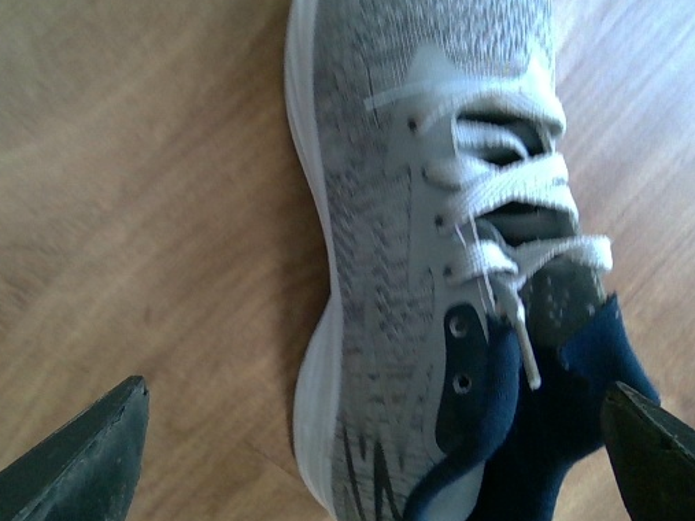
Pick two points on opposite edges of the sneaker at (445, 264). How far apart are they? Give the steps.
Real span: about 8.6 cm
Endpoints: (331, 267), (610, 261)
Span in the image = sqrt((610 - 331)^2 + (267 - 261)^2) = 279 px
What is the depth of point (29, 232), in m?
0.199
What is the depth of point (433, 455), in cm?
14.9
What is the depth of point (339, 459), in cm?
19.3
